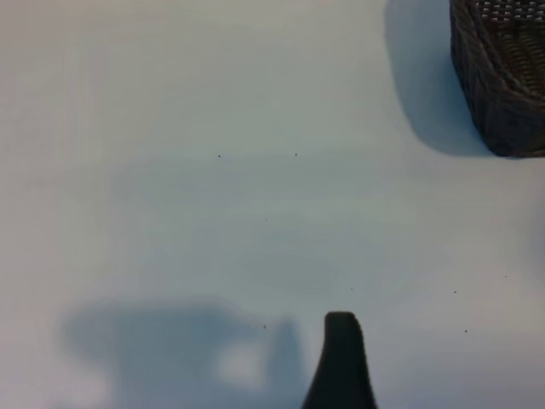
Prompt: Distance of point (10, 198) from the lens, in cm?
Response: approx. 29.7 centimeters

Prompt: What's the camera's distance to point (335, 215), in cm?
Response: approx. 28.9 centimeters

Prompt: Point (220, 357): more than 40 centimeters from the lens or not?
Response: no

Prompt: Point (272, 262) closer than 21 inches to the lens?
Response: yes

